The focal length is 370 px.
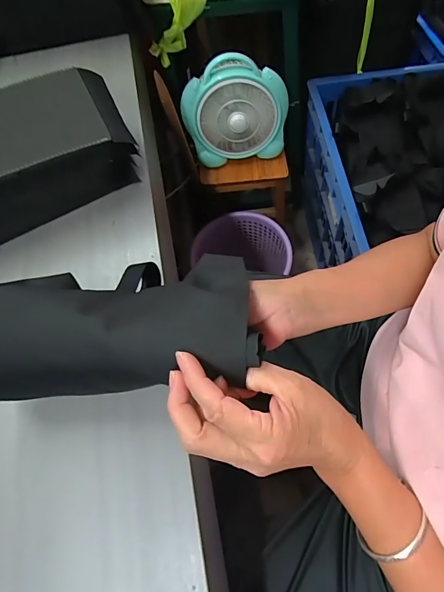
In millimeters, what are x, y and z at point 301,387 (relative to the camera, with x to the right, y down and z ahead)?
(60, 66, 274)

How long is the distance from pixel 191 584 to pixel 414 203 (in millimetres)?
762

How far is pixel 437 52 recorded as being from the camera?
3.120ft

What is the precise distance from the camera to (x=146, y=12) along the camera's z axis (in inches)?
27.77

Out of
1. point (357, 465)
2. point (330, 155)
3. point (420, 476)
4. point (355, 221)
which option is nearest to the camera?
point (357, 465)

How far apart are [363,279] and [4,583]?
0.447 m

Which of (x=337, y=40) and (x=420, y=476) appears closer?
(x=420, y=476)

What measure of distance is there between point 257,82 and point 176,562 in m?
0.821

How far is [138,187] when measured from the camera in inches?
21.94

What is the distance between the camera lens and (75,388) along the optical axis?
0.358 metres

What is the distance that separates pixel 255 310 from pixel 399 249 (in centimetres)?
18.5

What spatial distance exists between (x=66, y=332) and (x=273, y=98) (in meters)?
0.719

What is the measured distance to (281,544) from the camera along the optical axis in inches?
19.20

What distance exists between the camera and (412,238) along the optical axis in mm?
394

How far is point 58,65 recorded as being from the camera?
67.9 centimetres

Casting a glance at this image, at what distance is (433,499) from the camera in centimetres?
28.5

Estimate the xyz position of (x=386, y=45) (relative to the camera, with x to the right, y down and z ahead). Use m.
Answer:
(0.464, -0.710, 0.965)

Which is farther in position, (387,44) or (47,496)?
(387,44)

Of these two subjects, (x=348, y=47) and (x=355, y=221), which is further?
(x=348, y=47)

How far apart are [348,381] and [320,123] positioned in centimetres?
70.2

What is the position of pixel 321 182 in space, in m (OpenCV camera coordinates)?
(0.296, -0.337, 1.053)

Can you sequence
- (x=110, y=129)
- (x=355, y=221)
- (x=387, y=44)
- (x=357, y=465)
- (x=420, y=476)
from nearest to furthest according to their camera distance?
1. (x=357, y=465)
2. (x=420, y=476)
3. (x=110, y=129)
4. (x=355, y=221)
5. (x=387, y=44)

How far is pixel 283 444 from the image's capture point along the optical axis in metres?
0.249
